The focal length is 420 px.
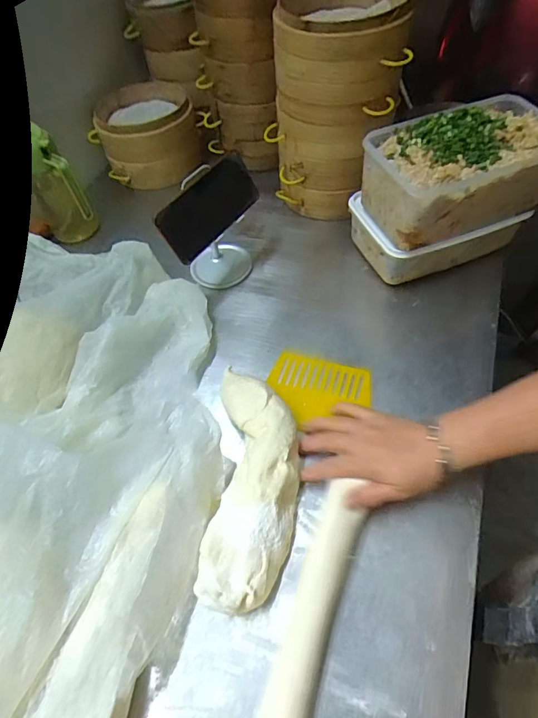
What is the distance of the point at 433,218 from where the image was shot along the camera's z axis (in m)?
0.50

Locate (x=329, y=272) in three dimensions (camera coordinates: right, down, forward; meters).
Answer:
(0.093, -0.133, 0.642)

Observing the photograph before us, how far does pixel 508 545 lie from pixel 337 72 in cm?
112.4

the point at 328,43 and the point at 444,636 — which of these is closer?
the point at 444,636

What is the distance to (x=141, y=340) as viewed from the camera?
546mm

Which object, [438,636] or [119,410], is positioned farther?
[119,410]

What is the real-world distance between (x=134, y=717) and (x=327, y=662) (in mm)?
173

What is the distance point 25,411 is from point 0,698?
0.26 m

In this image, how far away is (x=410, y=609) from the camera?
389 mm

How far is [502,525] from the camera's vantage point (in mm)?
1099

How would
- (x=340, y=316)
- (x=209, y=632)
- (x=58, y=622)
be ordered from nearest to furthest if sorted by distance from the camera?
(x=58, y=622)
(x=209, y=632)
(x=340, y=316)

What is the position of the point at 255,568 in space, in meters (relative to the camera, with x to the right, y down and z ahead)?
(-0.013, 0.193, 0.385)

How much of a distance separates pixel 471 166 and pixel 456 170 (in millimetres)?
18

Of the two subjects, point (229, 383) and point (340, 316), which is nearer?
point (229, 383)

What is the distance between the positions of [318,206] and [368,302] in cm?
20.4

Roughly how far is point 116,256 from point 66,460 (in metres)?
0.37

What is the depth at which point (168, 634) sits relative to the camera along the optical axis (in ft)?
1.29

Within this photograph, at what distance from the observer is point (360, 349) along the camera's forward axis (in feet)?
1.86

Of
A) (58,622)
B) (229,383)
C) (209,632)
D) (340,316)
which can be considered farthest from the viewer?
(340,316)

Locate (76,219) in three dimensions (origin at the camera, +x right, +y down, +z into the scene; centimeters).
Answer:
(-31.7, -22.9, 68.9)

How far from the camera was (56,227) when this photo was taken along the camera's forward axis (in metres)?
0.70

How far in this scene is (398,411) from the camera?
50.8 cm

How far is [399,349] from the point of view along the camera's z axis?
566 mm
